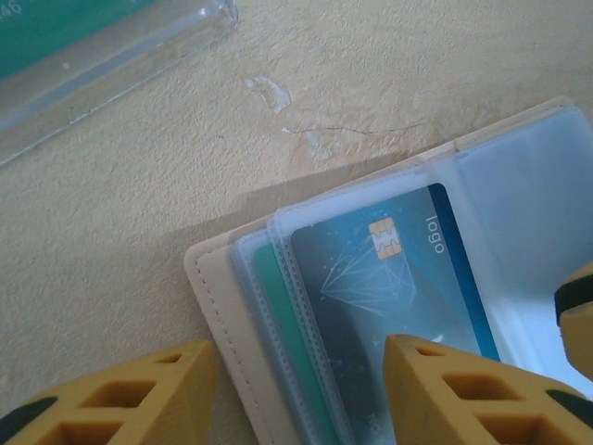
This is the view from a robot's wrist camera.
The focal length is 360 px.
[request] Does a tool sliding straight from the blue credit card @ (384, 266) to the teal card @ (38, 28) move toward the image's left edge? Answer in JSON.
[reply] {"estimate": "yes"}
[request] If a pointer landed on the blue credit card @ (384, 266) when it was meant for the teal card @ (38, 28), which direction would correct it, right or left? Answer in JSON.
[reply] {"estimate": "left"}
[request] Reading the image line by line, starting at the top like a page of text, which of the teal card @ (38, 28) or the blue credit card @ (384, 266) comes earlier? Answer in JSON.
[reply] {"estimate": "the teal card"}
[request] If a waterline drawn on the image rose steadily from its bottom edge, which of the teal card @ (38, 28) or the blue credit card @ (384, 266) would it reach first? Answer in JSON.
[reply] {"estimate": "the blue credit card"}
